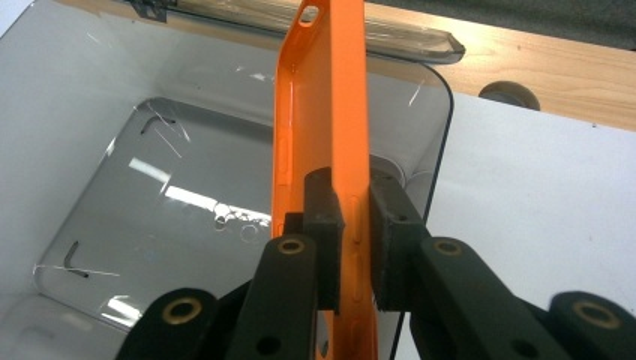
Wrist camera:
pixel x=474, y=38 distance to camera ... 30.0 cm
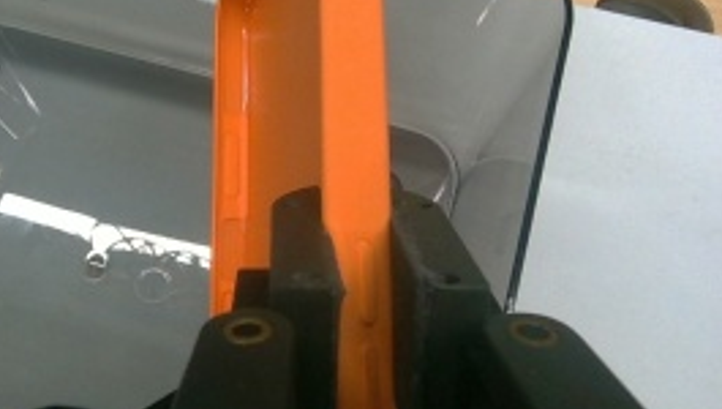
pixel x=58, y=121 distance to camera ... 21.6 cm
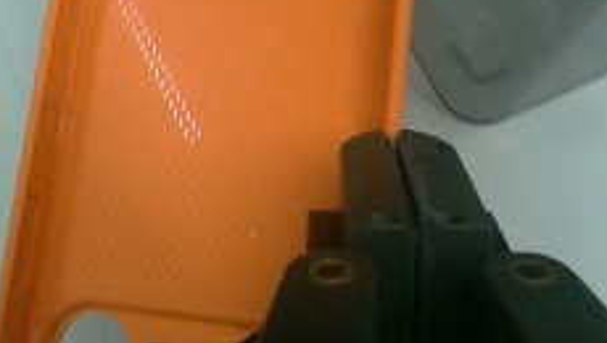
pixel x=32, y=236 distance to camera ... 10.3 cm
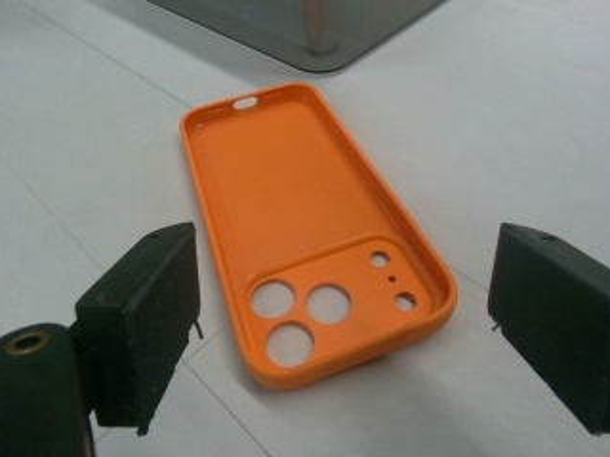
pixel x=178, y=315 distance to camera ... 8.5 cm
